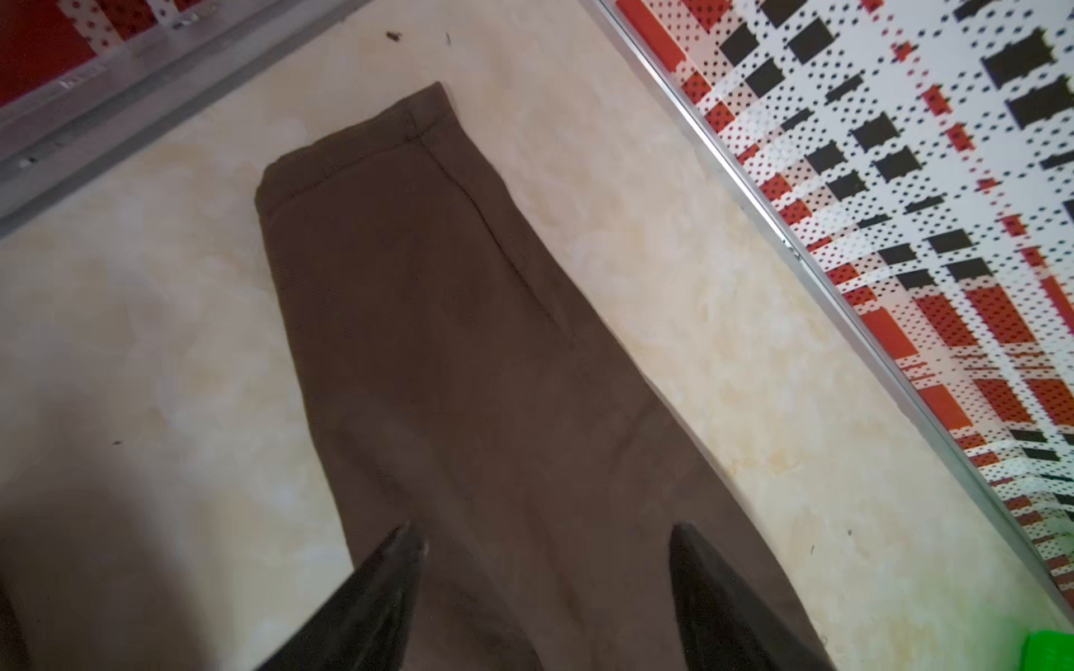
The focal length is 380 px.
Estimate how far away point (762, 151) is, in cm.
32.6
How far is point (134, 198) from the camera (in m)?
0.148
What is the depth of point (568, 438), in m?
0.203
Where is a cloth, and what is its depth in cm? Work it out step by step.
Location: (494, 427)
Edge pixels: (339, 513), (635, 366)
Span in the image = √((635 − 339)² + (513 − 366)²) = 330 px
Actual span ≈ 16.7 cm
Distance = focal length × actual span ÷ span in the image = 380 × 16.7 ÷ 330 = 19.2 cm
